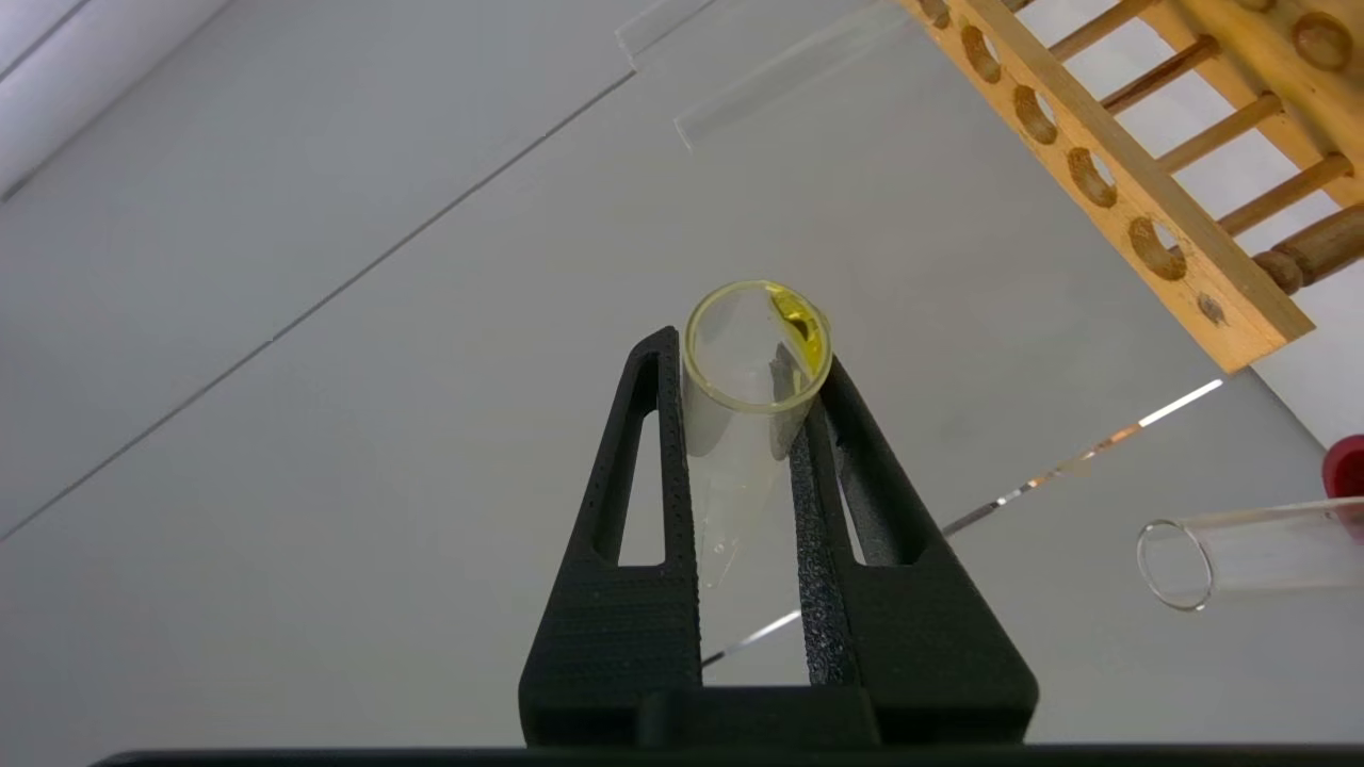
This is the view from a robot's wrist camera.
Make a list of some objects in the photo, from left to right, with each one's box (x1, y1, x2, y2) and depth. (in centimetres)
- wooden test tube rack: [900, 0, 1364, 373]; 22.2 cm
- red object: [1322, 435, 1364, 499]; 18.6 cm

